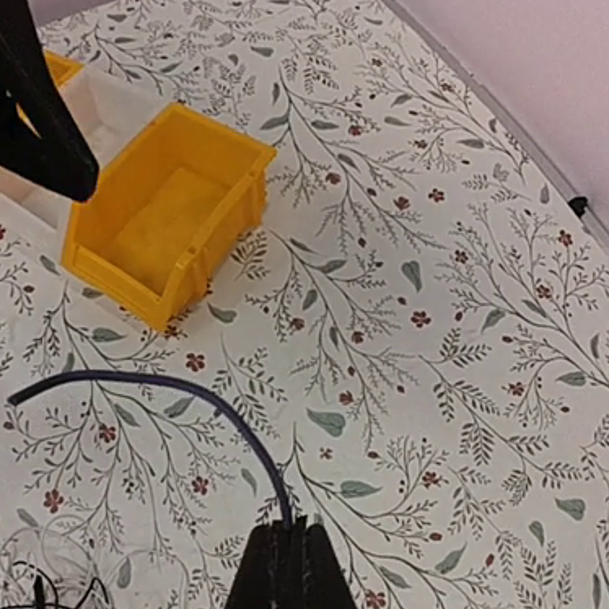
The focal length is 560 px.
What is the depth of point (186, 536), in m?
0.386
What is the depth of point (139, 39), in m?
0.679
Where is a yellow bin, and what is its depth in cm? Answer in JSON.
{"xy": [166, 215], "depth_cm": 53.0}
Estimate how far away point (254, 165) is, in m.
0.469
